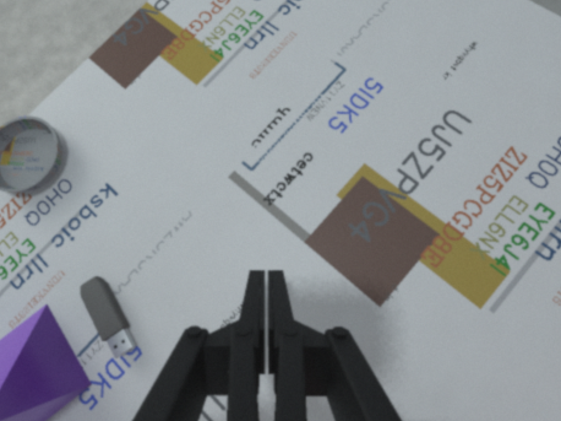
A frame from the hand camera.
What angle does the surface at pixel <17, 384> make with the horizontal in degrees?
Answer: 90°.
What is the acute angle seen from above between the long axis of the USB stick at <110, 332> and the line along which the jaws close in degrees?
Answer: 57°.
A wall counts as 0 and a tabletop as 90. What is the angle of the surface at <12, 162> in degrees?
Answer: 90°.
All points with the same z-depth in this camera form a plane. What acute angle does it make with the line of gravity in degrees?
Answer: 75°.
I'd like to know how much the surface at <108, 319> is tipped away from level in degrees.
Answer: 1°.
